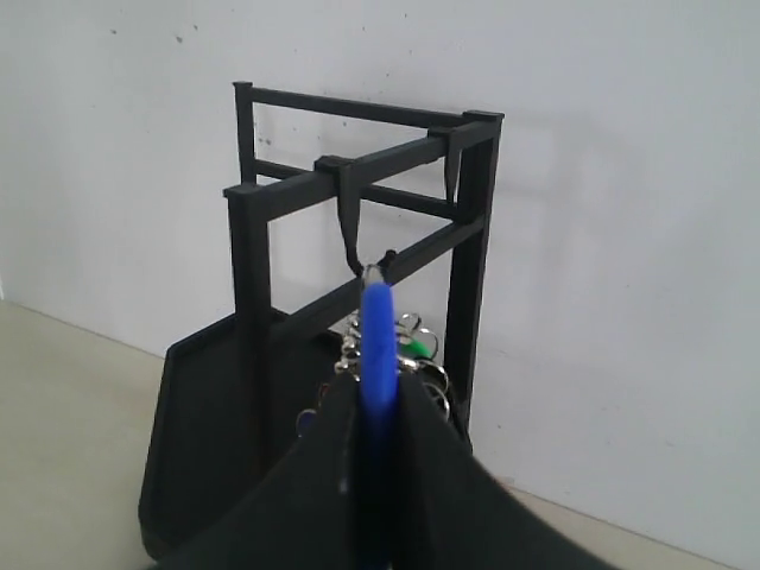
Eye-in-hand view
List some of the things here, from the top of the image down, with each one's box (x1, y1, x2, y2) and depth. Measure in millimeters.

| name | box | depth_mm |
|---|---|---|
| black rack | [140, 82, 504, 557] | 462 |
| black hook | [428, 127, 462, 205] | 314 |
| black hook | [314, 156, 395, 278] | 242 |
| black tray | [139, 315, 341, 558] | 385 |

